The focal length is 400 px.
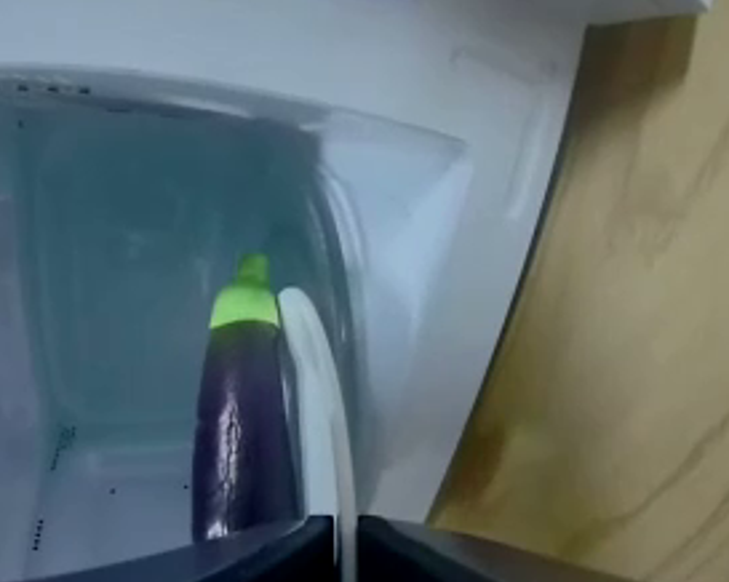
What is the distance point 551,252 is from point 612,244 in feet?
0.078

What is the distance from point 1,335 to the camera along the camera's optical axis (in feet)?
0.735

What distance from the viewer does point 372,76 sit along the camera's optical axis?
7.8 centimetres

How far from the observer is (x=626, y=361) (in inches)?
4.23

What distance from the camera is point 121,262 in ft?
0.889

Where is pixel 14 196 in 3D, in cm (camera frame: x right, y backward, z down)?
(-23.4, -21.6, -6.8)

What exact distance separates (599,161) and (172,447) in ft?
1.242

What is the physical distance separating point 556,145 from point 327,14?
0.072 m

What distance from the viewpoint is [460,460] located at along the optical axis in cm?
17.0

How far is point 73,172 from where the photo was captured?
0.232 meters

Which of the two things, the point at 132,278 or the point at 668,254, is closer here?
the point at 668,254

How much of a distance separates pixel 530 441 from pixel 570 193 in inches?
3.49

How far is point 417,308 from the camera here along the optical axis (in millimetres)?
119

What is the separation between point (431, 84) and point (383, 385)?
3.51 inches

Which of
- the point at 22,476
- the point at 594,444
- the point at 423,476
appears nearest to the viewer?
the point at 594,444

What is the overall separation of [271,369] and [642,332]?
11.7cm

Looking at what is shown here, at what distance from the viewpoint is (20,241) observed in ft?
0.748

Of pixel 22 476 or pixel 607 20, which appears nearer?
pixel 607 20

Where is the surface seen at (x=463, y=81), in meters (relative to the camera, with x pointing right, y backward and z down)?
(0.023, -0.087, -0.048)

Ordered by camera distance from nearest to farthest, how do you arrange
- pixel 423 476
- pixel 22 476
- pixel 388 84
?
pixel 388 84, pixel 423 476, pixel 22 476

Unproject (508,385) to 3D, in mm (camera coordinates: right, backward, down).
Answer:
(56, -149, 36)

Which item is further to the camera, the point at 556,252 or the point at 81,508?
the point at 81,508

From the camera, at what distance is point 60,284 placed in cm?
25.9
